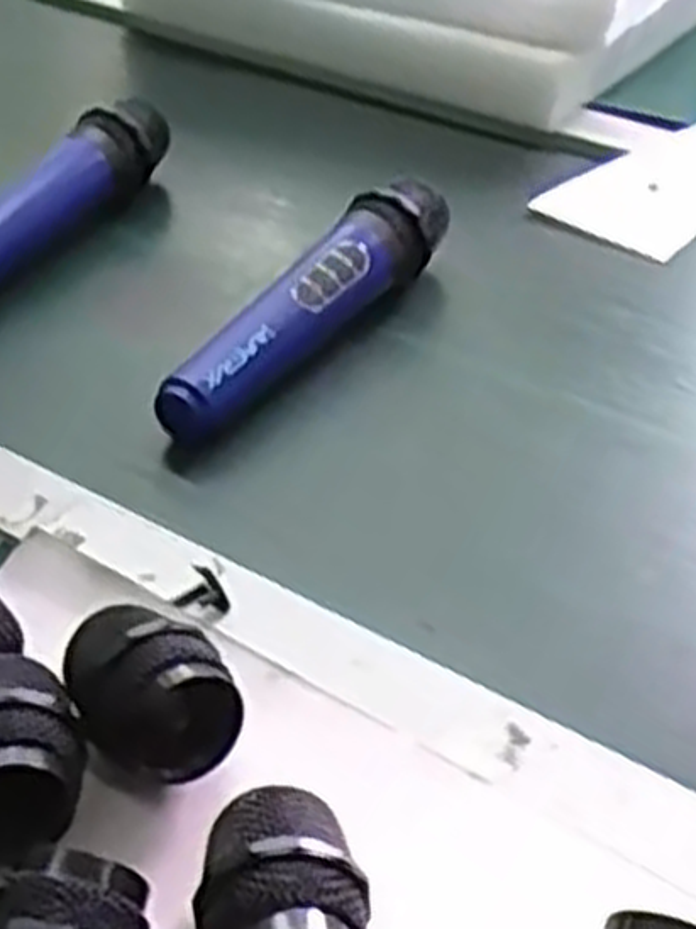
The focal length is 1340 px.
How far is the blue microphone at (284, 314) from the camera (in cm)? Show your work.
Edge pixels: (172, 442), (434, 189)
Actual size parallel to the image plane ≈ 17.4 cm
Apparent size = √((434 − 172)² + (442 − 189)²) = 364 px
Depth = focal length × actual size ÷ apparent size = 1340 × 17.4 ÷ 364 = 64.1 cm
